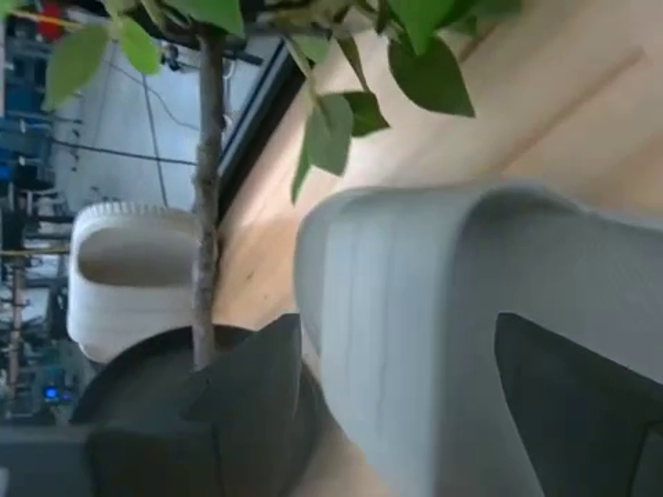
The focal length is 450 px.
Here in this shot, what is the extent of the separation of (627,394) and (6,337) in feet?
19.220

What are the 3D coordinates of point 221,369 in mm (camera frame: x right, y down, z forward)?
(-18, 20, 75)

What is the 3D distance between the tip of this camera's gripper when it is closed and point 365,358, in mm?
33

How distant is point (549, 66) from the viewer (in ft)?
0.494

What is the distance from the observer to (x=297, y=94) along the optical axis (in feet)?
0.917

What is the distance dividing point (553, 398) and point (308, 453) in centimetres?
20.0

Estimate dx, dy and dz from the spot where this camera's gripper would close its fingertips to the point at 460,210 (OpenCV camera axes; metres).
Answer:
(0.014, -0.029, 0.000)

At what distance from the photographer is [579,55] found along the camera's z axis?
0.465 ft

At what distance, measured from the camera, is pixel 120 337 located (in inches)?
14.36

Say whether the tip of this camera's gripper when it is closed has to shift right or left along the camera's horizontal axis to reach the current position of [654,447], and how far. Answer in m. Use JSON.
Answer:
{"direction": "right", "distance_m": 0.024}

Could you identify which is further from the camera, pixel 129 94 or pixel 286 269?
pixel 129 94

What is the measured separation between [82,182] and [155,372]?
5.796 meters

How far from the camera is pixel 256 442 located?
0.072 m

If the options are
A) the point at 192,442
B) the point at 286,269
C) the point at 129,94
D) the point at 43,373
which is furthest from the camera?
the point at 43,373

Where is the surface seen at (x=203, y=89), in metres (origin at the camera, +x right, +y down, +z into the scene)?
(-0.043, -0.054, 0.157)

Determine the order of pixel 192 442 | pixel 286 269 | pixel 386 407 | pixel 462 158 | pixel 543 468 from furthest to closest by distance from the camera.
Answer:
pixel 286 269 > pixel 462 158 > pixel 386 407 > pixel 543 468 > pixel 192 442

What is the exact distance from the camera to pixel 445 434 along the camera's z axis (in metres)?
0.110

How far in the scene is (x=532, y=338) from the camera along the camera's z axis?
8.7 cm

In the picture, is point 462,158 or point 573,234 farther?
point 462,158

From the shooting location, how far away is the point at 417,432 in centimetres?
11.3

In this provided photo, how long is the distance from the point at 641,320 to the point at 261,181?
249 millimetres

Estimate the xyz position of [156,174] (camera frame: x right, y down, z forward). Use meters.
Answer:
(-1.258, -0.534, 3.345)

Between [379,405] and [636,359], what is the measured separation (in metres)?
0.077

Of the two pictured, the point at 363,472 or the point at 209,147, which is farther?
the point at 363,472

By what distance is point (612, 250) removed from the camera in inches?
5.09

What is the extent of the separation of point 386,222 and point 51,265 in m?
5.061

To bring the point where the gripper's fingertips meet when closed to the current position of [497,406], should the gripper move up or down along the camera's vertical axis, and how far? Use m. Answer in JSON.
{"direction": "down", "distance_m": 0.025}
